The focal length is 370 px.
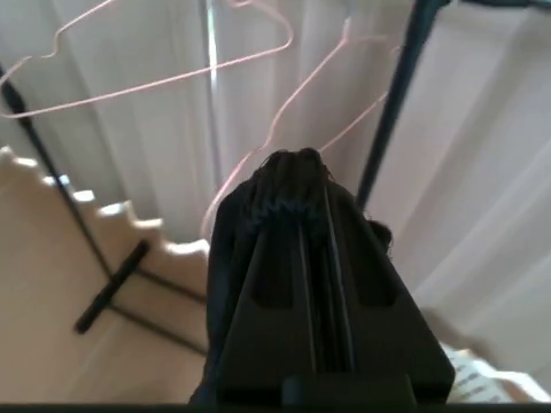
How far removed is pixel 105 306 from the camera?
1354 mm

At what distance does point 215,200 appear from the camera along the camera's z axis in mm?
1168

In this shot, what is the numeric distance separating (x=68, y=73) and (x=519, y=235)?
123.0 centimetres

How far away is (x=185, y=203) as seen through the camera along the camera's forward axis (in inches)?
51.85

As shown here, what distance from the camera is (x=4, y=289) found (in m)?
1.377

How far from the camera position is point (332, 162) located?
0.904 m

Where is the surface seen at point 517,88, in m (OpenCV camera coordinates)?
(0.389, -0.190, 0.589)

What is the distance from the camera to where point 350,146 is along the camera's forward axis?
0.850 m

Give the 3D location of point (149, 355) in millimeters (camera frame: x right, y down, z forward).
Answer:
(-425, 504, 1266)

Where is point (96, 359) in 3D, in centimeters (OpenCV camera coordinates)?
(-59.6, 51.2, 124.8)

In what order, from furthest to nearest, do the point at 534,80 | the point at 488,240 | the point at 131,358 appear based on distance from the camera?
the point at 131,358 → the point at 488,240 → the point at 534,80

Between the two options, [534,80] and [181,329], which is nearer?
[534,80]

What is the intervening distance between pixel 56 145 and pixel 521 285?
151.8cm

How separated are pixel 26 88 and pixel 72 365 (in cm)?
90.8

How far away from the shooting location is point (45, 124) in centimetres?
127.8

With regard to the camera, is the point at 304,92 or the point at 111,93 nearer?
the point at 304,92

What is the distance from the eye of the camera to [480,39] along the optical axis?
0.546 meters

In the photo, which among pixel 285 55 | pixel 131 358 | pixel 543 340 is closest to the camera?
pixel 285 55

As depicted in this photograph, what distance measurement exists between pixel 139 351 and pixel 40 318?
382 mm

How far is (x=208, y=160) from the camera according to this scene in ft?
3.377

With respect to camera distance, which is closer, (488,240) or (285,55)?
(285,55)

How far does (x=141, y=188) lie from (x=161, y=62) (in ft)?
2.040

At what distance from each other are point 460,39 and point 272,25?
1.054 feet
